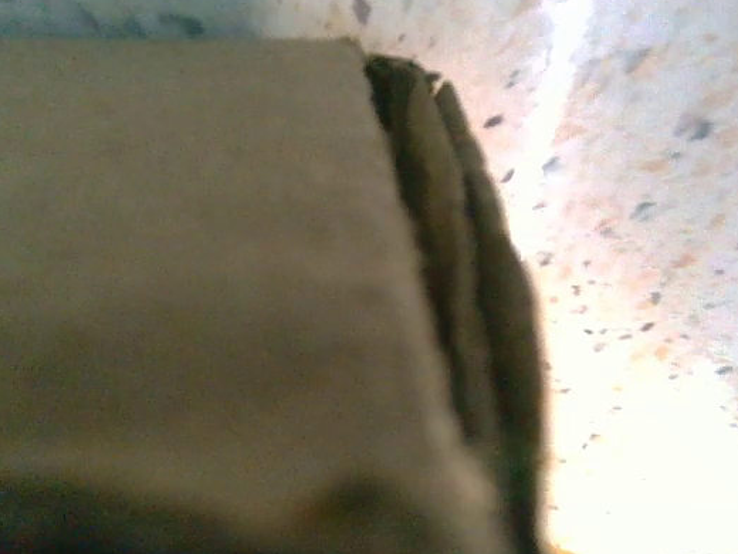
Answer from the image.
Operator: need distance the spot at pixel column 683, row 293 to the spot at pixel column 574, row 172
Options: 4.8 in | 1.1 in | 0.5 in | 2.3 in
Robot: 1.1 in
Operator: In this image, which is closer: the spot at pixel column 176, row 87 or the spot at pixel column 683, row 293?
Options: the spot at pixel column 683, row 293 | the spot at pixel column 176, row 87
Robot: the spot at pixel column 176, row 87
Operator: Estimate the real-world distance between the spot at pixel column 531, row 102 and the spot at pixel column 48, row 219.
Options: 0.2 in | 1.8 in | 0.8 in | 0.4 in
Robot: 1.8 in
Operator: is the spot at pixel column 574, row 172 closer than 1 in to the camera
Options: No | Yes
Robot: No
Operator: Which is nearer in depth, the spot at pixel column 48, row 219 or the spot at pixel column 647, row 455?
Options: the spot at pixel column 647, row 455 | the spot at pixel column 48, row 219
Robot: the spot at pixel column 48, row 219
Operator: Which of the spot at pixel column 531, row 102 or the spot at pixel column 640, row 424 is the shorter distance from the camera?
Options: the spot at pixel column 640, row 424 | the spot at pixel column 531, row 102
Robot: the spot at pixel column 531, row 102
